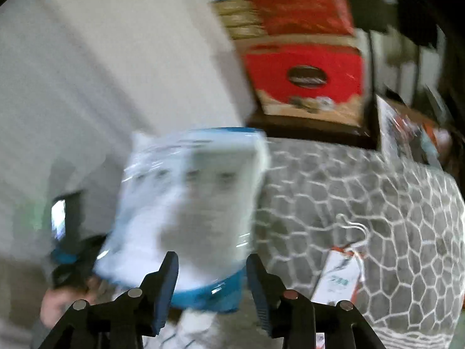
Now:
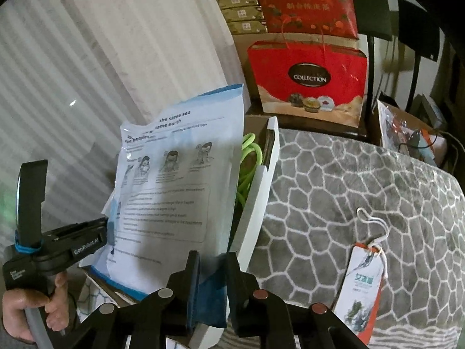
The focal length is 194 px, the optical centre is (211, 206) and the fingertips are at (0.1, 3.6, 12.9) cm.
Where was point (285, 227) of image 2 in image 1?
[268, 232]
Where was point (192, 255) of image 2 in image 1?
[169, 256]
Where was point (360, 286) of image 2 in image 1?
[334, 287]
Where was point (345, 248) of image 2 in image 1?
[322, 251]
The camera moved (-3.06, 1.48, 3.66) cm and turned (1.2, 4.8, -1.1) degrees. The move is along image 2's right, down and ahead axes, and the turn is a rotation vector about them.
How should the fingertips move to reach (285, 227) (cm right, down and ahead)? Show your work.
Same point in image 1: (268, 232)
Lens distortion: small
With the camera's turn undone = (268, 232) rotated by (-1.2, -4.8, 1.1) degrees = (250, 236)
Shift in x = 250 - 285 = -35 px
Pixels from centre = 250 - 211 = 39 px
Depth = (focal length × move right - pixels from centre × move ahead) / shift = (194 × (-3.06) - 39 × 3.66) / (-35) = (-593.64 - 142.74) / (-35) = -736.38 / (-35) = 21.0 cm
Right of the camera ≈ 8.6 cm
Down from the camera ≈ 2.5 cm
Offset = (right, down, depth) - fingertips = (8.6, 2.5, 21.0) - (0.1, 3.6, 12.9) = (8.5, -1.1, 8.1) cm
Is that point where the fingertips would close? no
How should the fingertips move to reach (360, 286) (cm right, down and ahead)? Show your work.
Same point in image 1: (334, 287)
Lens distortion: too large to triangulate
Depth by eye ≈ 14.0 cm
Right of the camera ≈ 15.0 cm
Down from the camera ≈ 8.1 cm
Offset = (right, down, depth) - fingertips = (15.0, 8.1, 14.0) - (0.1, 3.6, 12.9) = (14.9, 4.5, 1.1) cm
Is that point where the fingertips would close? no
